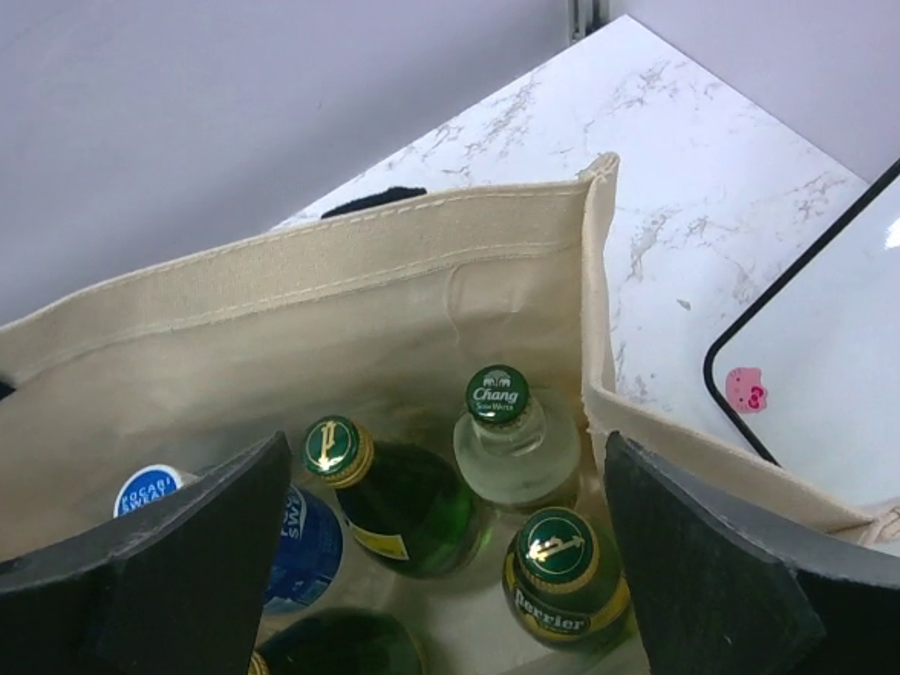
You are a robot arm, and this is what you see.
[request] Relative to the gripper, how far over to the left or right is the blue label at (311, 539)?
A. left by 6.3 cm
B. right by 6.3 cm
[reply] A
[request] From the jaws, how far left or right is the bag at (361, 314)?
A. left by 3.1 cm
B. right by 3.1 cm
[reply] A
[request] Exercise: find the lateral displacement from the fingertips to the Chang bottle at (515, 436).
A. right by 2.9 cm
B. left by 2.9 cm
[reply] A
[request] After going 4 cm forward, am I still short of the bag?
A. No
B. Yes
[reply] B
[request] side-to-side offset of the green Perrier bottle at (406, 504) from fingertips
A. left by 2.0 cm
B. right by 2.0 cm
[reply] A
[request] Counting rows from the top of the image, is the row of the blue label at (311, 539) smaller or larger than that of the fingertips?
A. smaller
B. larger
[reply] B
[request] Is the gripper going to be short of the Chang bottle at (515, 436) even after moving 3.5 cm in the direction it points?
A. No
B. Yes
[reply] B
